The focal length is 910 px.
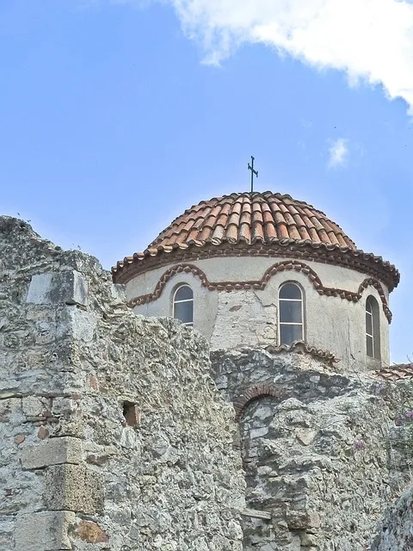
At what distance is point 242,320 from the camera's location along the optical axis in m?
15.3

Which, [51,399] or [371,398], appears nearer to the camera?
[51,399]

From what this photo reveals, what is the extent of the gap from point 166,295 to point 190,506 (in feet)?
27.9

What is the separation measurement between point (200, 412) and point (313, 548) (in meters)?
2.37

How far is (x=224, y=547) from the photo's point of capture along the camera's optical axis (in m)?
7.95

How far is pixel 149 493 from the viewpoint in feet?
23.4

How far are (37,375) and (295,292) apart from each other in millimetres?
9563

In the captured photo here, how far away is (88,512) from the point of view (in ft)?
20.9

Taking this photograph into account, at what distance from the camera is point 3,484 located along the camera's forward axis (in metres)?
6.43

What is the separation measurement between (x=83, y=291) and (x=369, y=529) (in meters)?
5.38

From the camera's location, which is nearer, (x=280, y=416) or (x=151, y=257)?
(x=280, y=416)

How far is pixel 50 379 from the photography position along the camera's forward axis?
6.59 meters

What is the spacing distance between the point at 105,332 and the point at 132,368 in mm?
427

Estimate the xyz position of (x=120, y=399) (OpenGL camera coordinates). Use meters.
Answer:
(-0.67, -0.97, -7.04)

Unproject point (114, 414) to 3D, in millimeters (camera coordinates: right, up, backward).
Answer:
(-700, -1061, -6918)

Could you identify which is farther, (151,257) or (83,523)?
(151,257)

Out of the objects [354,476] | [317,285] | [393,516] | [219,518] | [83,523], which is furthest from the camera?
[317,285]

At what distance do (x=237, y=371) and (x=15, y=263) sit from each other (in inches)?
269

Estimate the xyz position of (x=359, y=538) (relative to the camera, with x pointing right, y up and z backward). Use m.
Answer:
(1.72, -2.97, -10.22)

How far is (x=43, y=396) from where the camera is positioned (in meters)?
6.55

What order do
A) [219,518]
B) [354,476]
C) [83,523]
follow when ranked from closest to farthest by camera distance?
[83,523] → [219,518] → [354,476]

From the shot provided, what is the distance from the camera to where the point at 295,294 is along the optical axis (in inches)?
620

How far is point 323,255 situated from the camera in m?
15.8
